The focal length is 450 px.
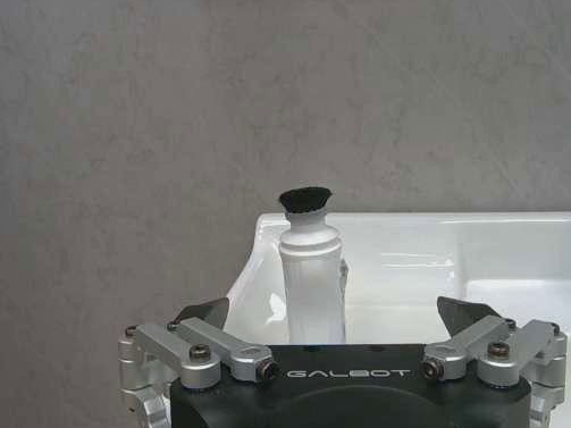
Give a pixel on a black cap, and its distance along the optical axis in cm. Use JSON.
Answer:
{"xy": [305, 199], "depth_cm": 26.1}

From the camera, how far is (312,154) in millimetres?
481

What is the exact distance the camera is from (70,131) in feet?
1.723

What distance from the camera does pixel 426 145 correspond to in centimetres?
45.6

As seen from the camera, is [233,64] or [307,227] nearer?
[307,227]

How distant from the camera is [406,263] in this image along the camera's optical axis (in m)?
0.439

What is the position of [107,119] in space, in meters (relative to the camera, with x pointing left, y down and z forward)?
(0.202, -0.107, 0.513)

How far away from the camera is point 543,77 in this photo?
417 mm

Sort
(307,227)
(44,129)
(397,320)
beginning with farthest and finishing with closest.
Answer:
(44,129) > (397,320) > (307,227)

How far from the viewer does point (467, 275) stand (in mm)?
449

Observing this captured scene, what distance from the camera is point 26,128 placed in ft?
1.752

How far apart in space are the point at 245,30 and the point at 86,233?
1.032 feet

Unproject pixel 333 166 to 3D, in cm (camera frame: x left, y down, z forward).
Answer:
(-5.2, -5.2, 48.0)

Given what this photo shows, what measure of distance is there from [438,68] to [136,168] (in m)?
0.350

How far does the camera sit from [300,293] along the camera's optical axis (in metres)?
0.262

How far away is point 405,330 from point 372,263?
82 millimetres

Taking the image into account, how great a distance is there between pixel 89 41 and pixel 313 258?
1.285 feet

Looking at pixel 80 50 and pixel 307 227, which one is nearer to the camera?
pixel 307 227
